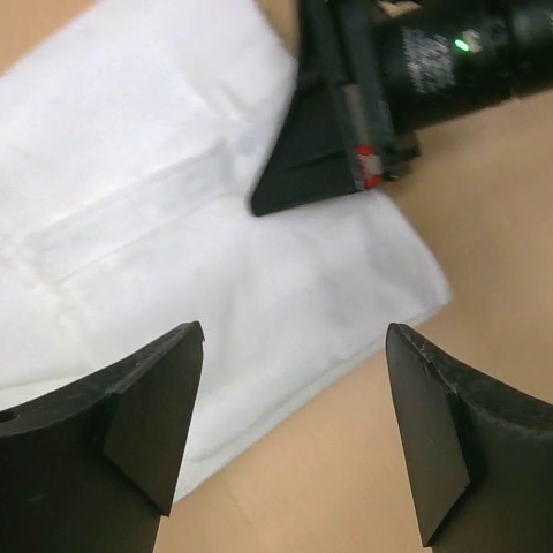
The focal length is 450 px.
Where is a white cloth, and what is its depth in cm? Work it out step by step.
Pixel: (98, 169)
Endpoints: (0, 79), (258, 438)
Size in pixels = sqrt((258 - 0)^2 + (438 - 79)^2) = 442 px
True size: about 26.8 cm
Depth = focal length * true size / size in pixels = 450 * 26.8 / 442 = 27.3 cm
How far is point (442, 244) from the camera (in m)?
0.31
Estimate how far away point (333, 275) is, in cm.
28.7
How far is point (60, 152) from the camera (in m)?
0.27
